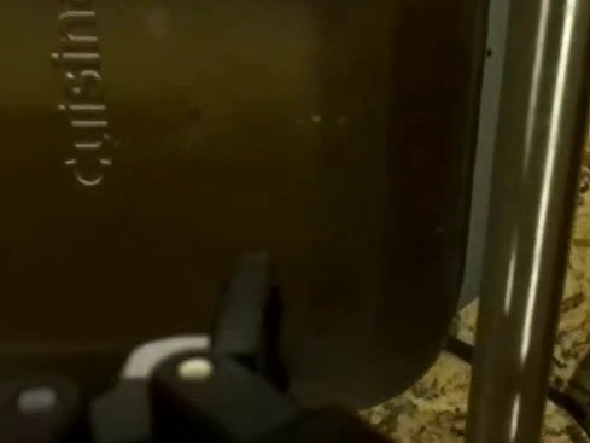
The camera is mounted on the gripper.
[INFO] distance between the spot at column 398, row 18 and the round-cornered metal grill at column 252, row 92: 0.04 metres.
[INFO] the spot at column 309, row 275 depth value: 0.27 metres.
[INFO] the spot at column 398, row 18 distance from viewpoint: 0.23 metres.
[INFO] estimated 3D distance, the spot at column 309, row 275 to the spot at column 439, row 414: 0.25 metres.
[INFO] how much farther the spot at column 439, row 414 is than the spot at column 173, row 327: 0.21 metres.
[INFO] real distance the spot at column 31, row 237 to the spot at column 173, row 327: 0.05 metres.
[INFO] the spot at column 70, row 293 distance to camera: 0.27 metres.
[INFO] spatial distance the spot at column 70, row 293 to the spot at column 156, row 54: 0.08 metres.
